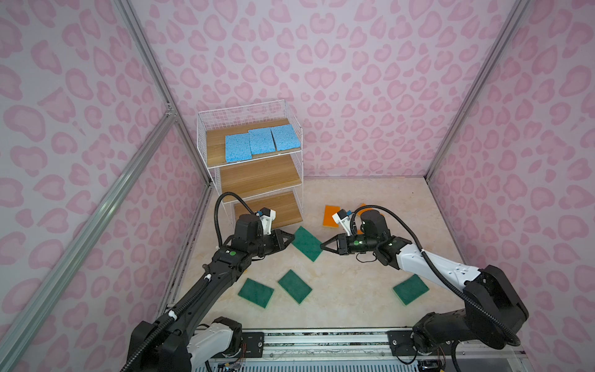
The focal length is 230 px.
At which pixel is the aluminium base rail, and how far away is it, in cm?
(272, 351), 73.8 cm
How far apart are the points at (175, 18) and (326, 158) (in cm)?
77.2
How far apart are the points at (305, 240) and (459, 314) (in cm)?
45.6
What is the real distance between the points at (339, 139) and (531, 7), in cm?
71.4
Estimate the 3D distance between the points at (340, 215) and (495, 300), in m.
0.427
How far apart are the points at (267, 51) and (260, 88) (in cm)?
13.6
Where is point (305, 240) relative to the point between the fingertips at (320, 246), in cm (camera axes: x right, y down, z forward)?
-5.3, -1.8, 0.7
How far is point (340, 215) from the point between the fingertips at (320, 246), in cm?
12.4
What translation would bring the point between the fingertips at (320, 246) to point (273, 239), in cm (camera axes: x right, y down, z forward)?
-15.0, -3.7, -7.5
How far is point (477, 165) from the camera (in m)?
0.936
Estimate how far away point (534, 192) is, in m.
0.712
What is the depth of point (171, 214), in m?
0.973
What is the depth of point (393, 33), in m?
0.783
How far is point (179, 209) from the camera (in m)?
1.037
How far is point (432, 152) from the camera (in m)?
1.153
